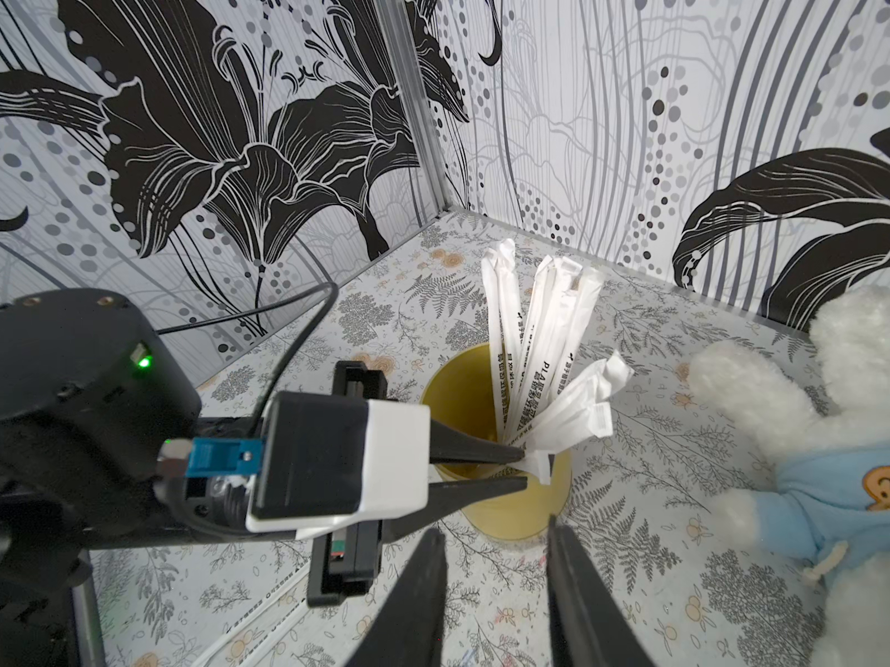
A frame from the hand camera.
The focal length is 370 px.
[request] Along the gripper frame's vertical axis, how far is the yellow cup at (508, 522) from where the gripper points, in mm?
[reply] Down 172 millimeters.
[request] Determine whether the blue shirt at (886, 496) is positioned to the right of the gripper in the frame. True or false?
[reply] True.
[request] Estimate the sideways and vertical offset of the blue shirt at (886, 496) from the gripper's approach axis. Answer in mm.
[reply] Right 264 millimeters; down 118 millimeters.
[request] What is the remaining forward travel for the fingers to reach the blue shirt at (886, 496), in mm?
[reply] 121 millimeters.
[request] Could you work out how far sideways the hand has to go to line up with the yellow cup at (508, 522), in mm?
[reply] Right 7 millimeters.
